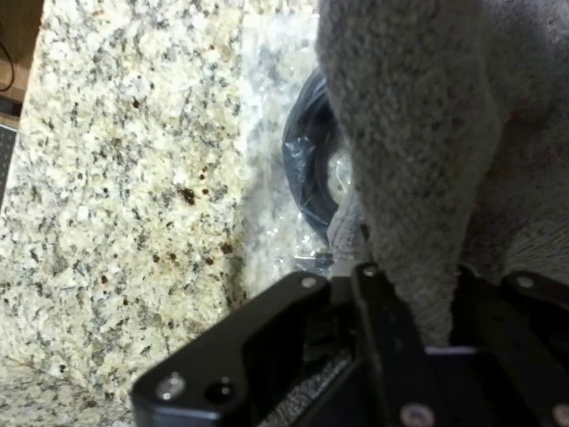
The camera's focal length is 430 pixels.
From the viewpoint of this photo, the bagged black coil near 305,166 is 25.4 cm away.
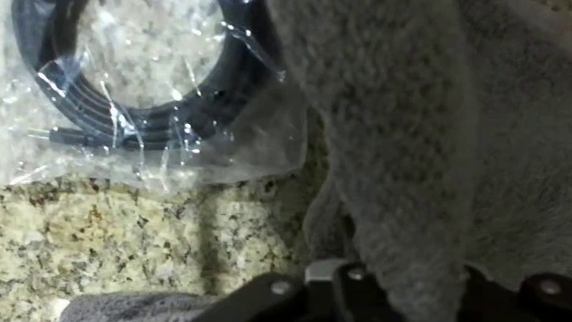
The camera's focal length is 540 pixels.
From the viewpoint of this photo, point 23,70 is 30.9 cm away.
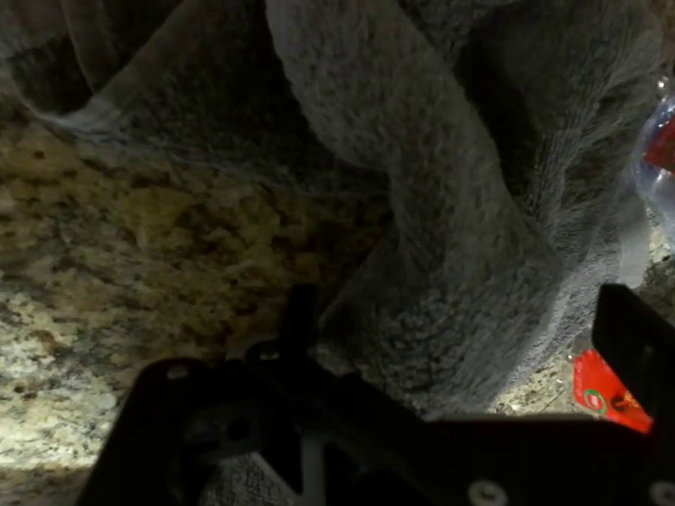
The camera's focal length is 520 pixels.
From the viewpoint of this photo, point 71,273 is 20.8 cm away.
